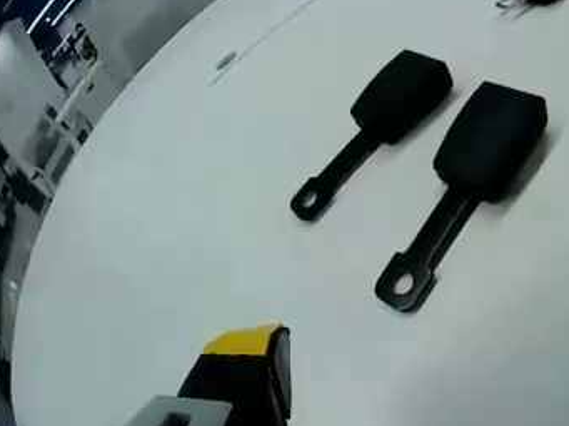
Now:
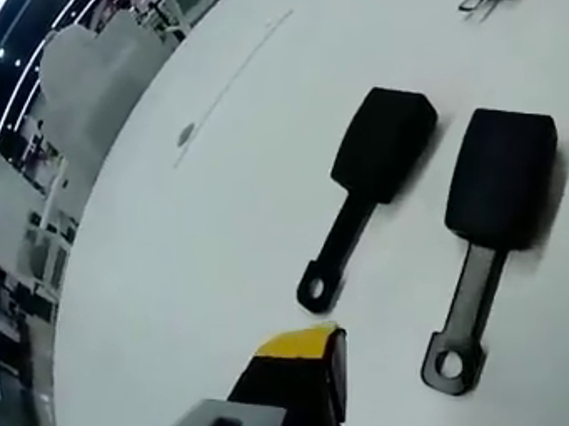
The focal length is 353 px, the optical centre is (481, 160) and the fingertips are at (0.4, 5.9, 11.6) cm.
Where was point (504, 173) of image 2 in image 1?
[492, 133]
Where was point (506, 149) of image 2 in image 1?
[499, 117]
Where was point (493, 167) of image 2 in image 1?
[484, 126]
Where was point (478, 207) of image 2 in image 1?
[463, 160]
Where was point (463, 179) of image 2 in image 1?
[456, 134]
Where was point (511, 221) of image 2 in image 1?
[489, 176]
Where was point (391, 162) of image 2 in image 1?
[403, 112]
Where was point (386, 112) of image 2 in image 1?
[409, 71]
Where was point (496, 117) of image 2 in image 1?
[498, 90]
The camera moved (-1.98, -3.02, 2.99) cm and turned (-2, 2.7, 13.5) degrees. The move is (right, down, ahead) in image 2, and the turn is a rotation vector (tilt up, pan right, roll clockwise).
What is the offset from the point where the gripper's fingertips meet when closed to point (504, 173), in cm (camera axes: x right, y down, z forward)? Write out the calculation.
Same point in image 1: (492, 133)
Lens distortion: small
Corrected for the turn = (492, 133) rotated by (2, -2.7, -13.5) degrees = (467, 121)
Disparity in y = 121 - 173 = -52 px
Pixels from centre = 121 - 160 = -39 px
Depth = (focal length × move down - pixels from centre × move ahead) / disparity = (353 × (-3.02) - (-39) × 2.99) / (-52) = (-1066.06 - (-116.61)) / (-52) = -949.45 / (-52) = 18.3 cm
Right of the camera = (x - centre x) × depth / focal length = (504 - 481) × 18.3 / 353 = 1.2 cm
Down from the camera = (y - centre y) × depth / focal length = (173 - 160) × 18.3 / 353 = 0.7 cm
From the fingertips = (right, down, depth) - fingertips = (1.2, 0.7, 18.3) - (0.4, 5.9, 11.6) = (0.8, -5.2, 6.7) cm
Between the fingers? no
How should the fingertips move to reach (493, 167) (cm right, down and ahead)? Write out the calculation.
Same point in image 1: (484, 126)
Lens distortion: small
Corrected for the turn = (484, 126) rotated by (2, -2.7, -13.5) degrees = (458, 116)
Disparity in y = 116 - 167 = -51 px
Pixels from centre = 116 - 160 = -44 px
Depth = (focal length × move down - pixels from centre × move ahead) / disparity = (353 × (-3.02) - (-44) × 2.99) / (-51) = (-1066.06 - (-131.56)) / (-51) = -934.5 / (-51) = 18.3 cm
Right of the camera = (x - centre x) × depth / focal length = (493 - 481) × 18.3 / 353 = 0.6 cm
Down from the camera = (y - centre y) × depth / focal length = (167 - 160) × 18.3 / 353 = 0.4 cm
From the fingertips = (right, down, depth) - fingertips = (0.6, 0.4, 18.3) - (0.4, 5.9, 11.6) = (0.2, -5.5, 6.7) cm
Between the fingers? no
